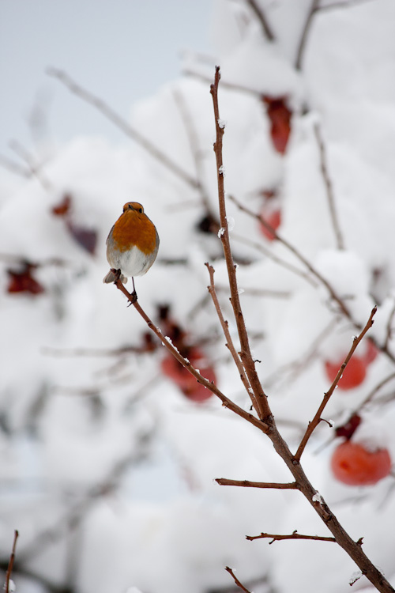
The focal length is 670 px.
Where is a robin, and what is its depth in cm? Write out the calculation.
Location: (131, 245)
Opposite edges: (123, 283), (140, 204)
Apparent span = √((140 − 123)² + (283 − 204)²) = 81 px
Physical span ≈ 9.8 cm
Distance from the camera = focal length × physical span ÷ apparent span = 670 × 9.8 ÷ 81 = 81.1 cm
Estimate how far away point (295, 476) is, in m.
0.960
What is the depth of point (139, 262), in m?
0.800
